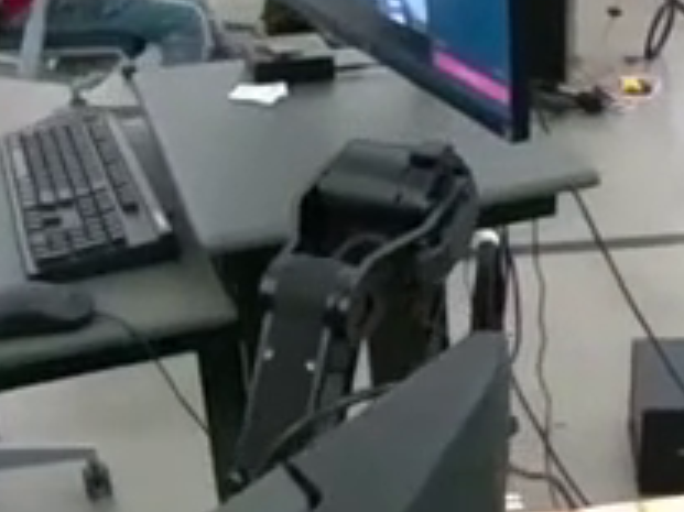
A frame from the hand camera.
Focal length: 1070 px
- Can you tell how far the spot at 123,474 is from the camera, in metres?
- 2.40 m
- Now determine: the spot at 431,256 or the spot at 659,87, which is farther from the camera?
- the spot at 659,87
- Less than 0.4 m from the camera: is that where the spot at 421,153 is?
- no
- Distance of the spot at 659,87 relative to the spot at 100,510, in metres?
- 3.04 m
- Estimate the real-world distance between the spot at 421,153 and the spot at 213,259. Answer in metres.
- 0.60 m
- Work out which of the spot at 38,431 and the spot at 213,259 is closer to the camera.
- the spot at 213,259
